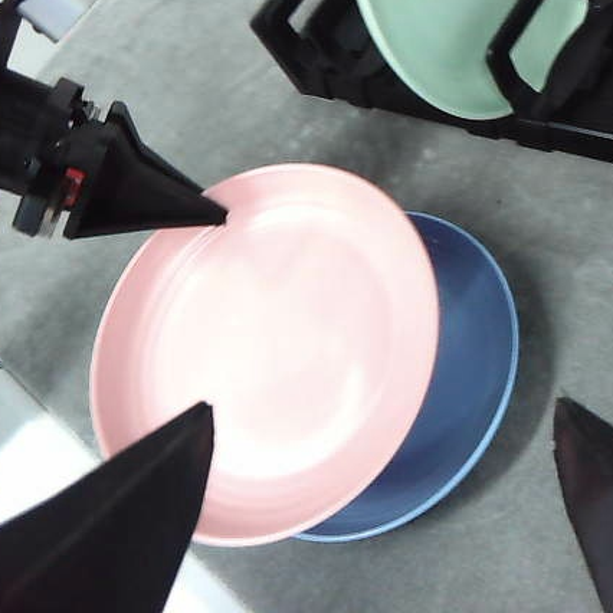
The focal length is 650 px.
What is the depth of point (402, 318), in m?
0.320
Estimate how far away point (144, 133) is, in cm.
64.4
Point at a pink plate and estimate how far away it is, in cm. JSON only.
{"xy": [288, 317], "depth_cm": 35.9}
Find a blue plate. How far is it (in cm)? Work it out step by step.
Pixel: (458, 422)
Opposite edges: (380, 532), (480, 244)
Size in the image = sqrt((480 - 380)^2 + (532 - 244)^2) = 305 px
True size ≈ 16.2 cm
Depth = focal length * true size / size in the image = 650 * 16.2 / 305 = 34.5 cm
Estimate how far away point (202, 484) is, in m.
0.115
